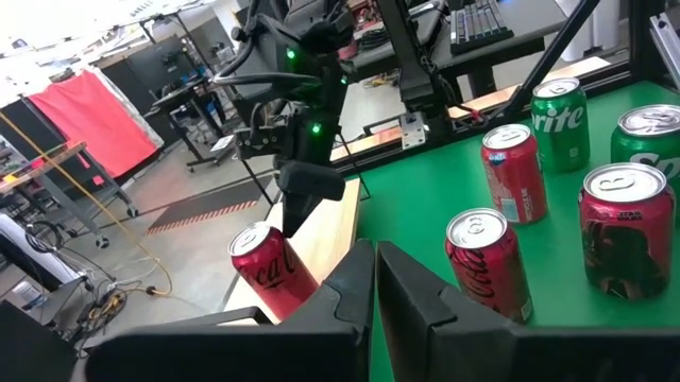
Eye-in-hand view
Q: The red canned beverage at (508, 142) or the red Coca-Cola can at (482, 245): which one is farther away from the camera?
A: That would be the red canned beverage.
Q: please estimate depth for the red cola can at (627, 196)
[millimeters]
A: Around 275 millimeters.
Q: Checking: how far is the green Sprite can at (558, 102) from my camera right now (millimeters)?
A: The green Sprite can at (558, 102) sits about 448 millimeters away.
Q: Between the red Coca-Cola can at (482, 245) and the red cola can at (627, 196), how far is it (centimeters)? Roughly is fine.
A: That's roughly 12 centimeters.
